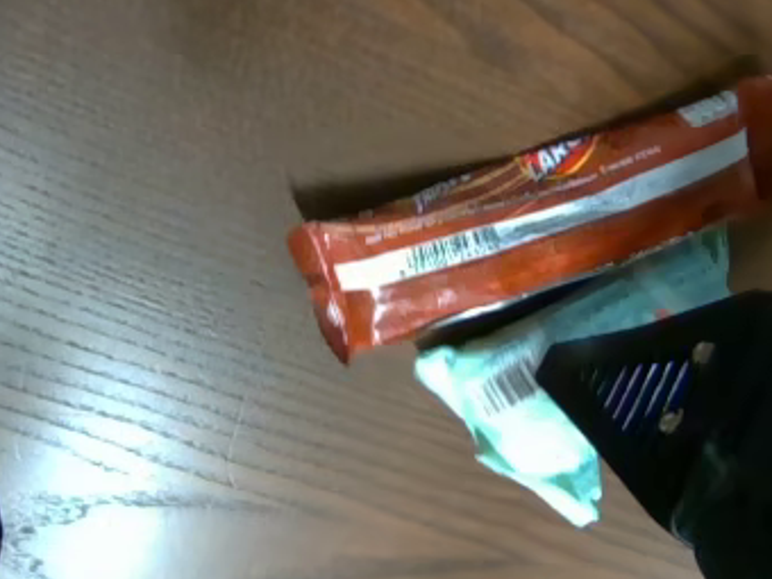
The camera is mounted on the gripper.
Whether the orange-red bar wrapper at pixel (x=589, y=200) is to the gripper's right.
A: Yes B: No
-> A
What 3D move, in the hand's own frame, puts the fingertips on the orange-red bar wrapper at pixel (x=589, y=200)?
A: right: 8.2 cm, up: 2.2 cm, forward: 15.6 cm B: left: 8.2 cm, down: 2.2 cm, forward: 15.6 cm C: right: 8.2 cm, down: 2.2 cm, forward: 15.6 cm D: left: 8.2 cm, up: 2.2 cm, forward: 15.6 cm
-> C
